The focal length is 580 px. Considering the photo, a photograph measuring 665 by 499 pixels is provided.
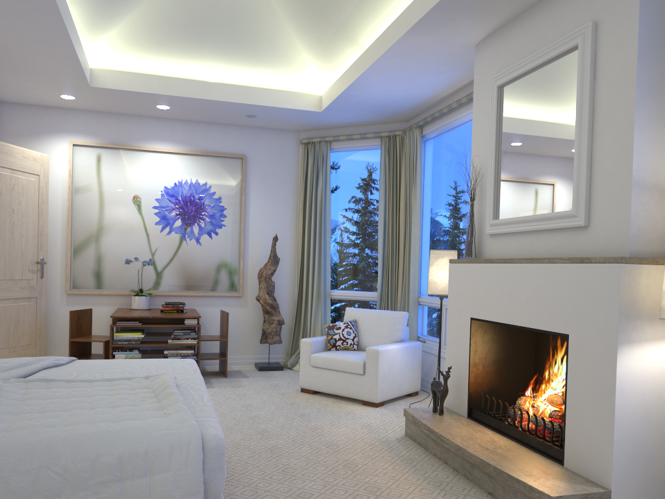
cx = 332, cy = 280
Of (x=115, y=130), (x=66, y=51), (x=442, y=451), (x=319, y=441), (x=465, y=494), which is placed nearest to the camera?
(x=465, y=494)

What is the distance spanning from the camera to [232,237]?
19.5ft

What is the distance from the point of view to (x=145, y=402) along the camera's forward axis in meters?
2.09

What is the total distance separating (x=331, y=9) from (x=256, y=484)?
3308 mm

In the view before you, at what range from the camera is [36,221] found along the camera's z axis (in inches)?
204

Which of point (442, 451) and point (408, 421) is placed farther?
point (408, 421)

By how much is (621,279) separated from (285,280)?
4148 millimetres

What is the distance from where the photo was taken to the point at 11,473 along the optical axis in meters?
1.64

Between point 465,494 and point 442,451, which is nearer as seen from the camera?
point 465,494

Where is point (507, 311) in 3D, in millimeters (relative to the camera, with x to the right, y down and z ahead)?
(943, 168, 3099)

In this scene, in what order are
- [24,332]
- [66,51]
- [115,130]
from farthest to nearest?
1. [115,130]
2. [24,332]
3. [66,51]

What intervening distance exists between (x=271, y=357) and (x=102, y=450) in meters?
4.40

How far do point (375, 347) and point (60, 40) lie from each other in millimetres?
3044

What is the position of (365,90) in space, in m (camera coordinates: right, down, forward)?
(0.27, -1.54, 4.67)

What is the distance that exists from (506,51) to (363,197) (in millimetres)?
2695

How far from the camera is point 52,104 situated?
5.35 metres

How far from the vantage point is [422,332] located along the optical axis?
5243mm

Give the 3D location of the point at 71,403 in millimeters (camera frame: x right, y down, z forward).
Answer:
(-924, 437, 2039)

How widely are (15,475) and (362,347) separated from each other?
3.49 metres

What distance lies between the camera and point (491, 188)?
338 centimetres

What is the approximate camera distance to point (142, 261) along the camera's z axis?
225 inches

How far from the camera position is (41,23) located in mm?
3531

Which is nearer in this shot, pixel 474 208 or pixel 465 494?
pixel 465 494
